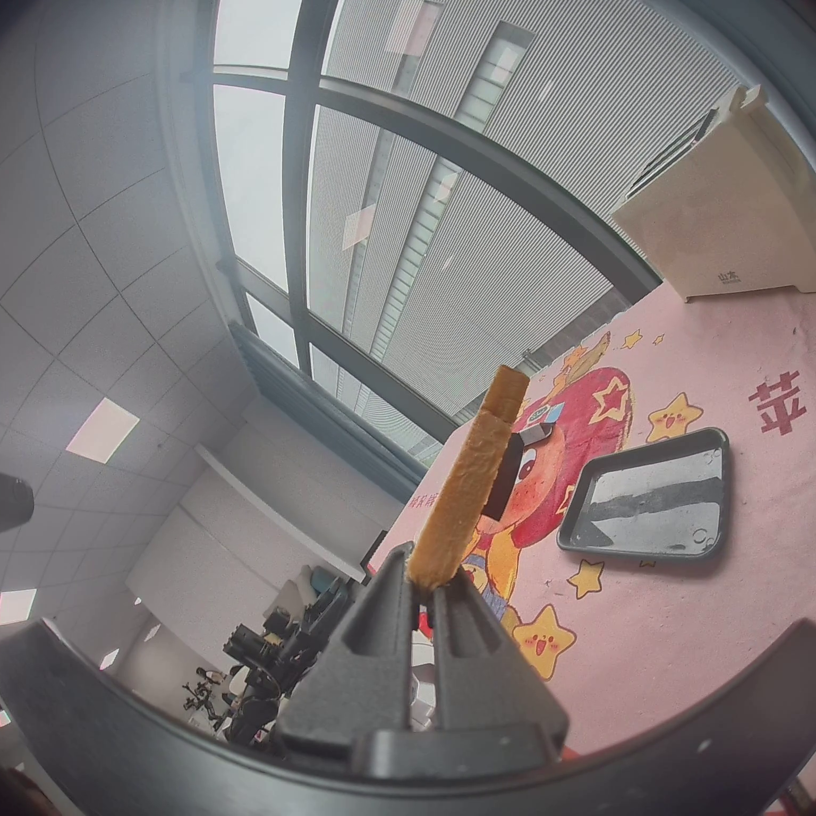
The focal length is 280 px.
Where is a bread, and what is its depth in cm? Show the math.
Pixel: (467, 485)
Edge pixels: (449, 471), (491, 490)
Apparent size = sqrt((491 - 449)^2 + (490 - 471)^2) = 46 px
Real size ≈ 1.3 cm
Depth = focal length * real size / apparent size = 280 * 1.3 / 46 = 7.9 cm
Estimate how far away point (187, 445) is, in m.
2.705
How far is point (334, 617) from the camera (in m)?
0.316
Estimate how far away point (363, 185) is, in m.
0.861
